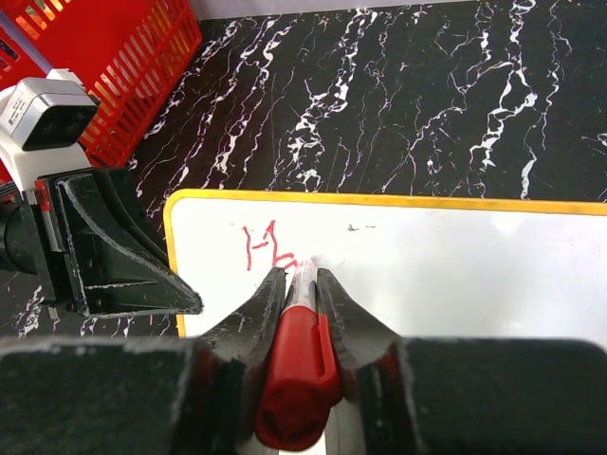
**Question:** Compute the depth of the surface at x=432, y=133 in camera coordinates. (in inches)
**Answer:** Close to 16.4 in.

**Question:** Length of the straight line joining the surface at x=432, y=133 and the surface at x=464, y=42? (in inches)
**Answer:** roughly 6.0 in

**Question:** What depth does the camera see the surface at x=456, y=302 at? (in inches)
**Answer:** About 8.1 in.

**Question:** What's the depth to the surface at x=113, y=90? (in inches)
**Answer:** Looks like 19.4 in.

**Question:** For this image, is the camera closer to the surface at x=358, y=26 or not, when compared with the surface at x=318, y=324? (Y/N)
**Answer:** N

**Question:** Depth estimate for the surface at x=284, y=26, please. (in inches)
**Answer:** Roughly 23.7 in.

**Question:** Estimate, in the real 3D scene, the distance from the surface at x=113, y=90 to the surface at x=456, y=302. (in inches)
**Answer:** Somewhere around 19.8 in.

